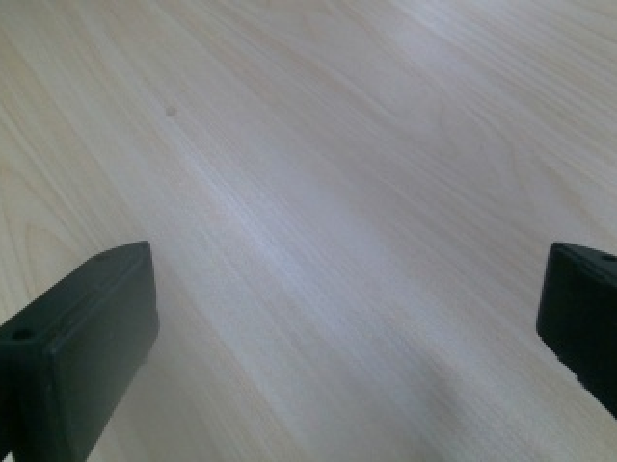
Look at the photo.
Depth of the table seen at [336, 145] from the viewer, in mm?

That's 190 millimeters.

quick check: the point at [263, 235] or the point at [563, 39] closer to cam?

The nearer one is the point at [263, 235].

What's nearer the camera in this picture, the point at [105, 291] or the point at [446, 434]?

The point at [105, 291], I think.

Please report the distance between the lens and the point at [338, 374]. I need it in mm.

142 millimeters.

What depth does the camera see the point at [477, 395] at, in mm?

Roughly 136 millimeters from the viewpoint.

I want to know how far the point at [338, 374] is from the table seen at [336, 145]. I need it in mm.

My estimate is 100 millimeters.

